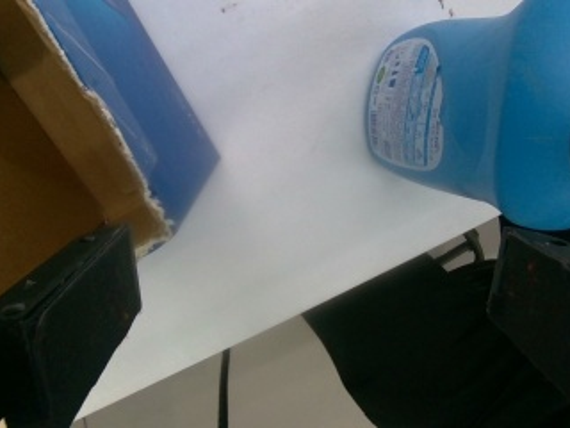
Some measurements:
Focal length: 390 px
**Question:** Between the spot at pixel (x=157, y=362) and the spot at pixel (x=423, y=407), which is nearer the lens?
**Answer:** the spot at pixel (x=157, y=362)

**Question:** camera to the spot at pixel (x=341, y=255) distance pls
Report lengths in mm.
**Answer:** 326 mm

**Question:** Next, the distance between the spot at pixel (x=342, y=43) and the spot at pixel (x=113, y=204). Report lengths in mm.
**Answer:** 204 mm

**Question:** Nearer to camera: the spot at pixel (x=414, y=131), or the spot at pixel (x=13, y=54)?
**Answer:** the spot at pixel (x=414, y=131)

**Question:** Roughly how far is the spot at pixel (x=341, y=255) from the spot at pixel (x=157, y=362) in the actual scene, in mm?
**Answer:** 185 mm

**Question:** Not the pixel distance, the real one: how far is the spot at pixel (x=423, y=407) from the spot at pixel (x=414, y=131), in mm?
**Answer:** 432 mm

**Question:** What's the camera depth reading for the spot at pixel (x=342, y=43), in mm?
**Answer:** 273 mm

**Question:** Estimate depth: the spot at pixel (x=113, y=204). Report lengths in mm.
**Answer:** 287 mm

